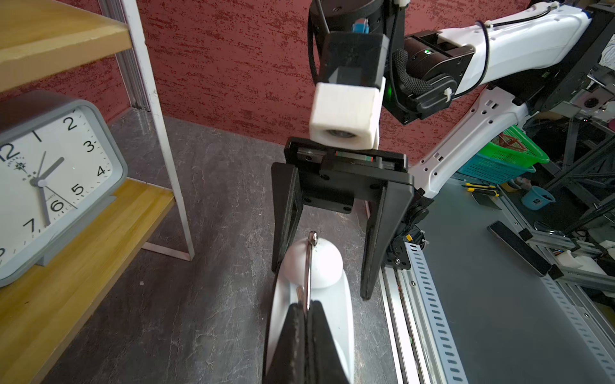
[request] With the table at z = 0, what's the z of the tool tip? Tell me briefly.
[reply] The drop is 29.6 cm.
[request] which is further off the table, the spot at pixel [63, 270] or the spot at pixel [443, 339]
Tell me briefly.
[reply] It's the spot at pixel [63, 270].
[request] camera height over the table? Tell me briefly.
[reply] It's 39.6 cm up.
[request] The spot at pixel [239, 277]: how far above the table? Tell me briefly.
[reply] It's 0.0 cm up.
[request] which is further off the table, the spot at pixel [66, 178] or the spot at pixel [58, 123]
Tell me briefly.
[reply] The spot at pixel [58, 123] is higher.
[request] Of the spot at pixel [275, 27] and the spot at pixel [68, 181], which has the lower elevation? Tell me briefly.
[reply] The spot at pixel [68, 181] is lower.
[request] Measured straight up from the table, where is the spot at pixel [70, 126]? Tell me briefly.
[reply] Its height is 24.3 cm.
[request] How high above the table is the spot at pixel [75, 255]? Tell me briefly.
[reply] Its height is 16.1 cm.
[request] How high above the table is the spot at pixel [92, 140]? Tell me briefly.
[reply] It's 22.1 cm up.
